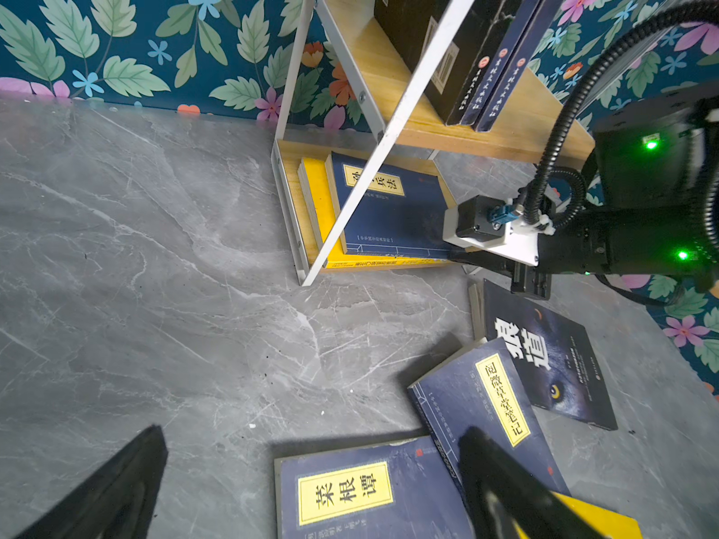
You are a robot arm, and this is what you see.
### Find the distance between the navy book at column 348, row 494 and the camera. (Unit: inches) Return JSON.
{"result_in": 10.3}

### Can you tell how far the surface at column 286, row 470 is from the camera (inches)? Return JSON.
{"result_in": 9.5}

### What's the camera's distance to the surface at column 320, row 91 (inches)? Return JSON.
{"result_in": 19.5}

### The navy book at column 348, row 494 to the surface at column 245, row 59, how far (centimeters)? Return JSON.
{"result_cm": 50.3}

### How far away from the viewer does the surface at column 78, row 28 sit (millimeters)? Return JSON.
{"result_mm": 301}

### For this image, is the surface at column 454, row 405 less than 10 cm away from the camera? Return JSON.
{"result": false}

